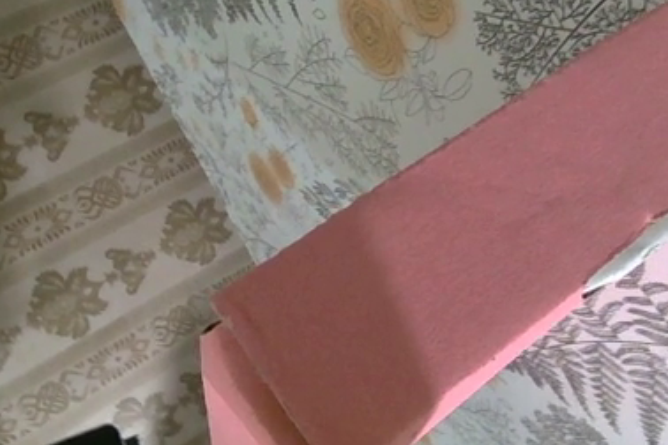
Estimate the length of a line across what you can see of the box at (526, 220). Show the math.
Actual size ≈ 2.8 cm
Edge pixels: (458, 137), (583, 289)
Size in pixels = √((583 − 458)² + (289 − 137)²) = 197 px
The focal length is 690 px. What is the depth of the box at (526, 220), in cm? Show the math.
Depth = focal length × actual size / size in pixels = 690 × 2.8 / 197 = 9.8 cm
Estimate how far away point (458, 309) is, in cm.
9.3
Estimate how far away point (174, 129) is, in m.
0.666
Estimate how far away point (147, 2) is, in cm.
48.1
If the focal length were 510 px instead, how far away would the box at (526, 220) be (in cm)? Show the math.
Depth = focal length × actual size / size in pixels = 510 × 2.8 / 197 = 7.2 cm
